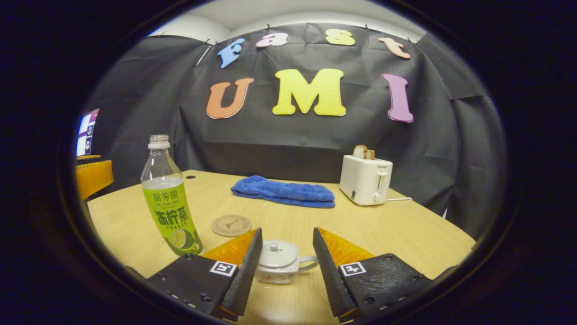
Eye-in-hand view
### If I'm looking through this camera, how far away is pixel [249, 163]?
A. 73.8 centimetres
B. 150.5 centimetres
A

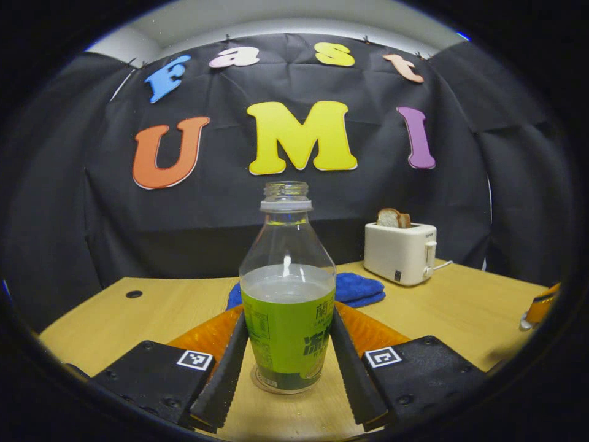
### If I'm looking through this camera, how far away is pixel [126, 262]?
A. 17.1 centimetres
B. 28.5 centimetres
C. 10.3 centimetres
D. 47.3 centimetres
D

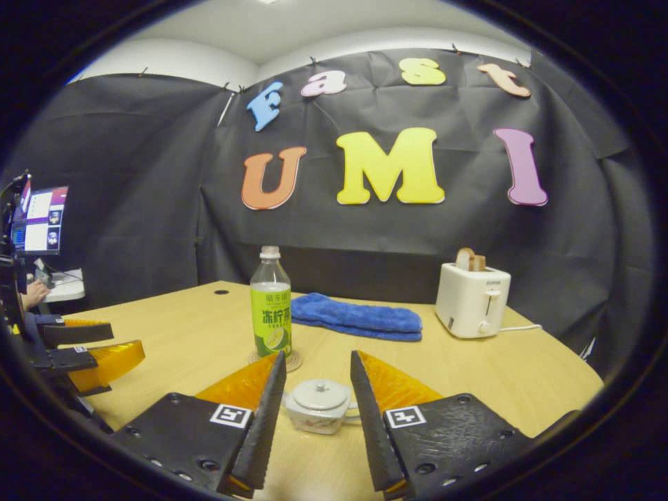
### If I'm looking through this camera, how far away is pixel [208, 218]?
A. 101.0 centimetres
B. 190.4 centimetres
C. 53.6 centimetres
A

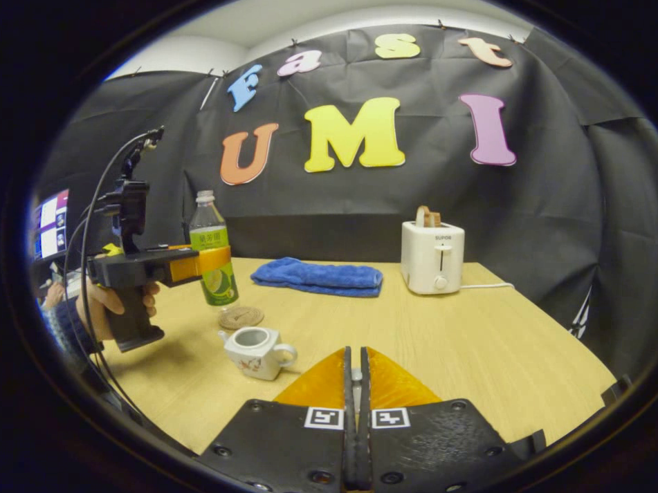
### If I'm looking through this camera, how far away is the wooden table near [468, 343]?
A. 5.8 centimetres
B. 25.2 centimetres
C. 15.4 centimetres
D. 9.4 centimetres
B

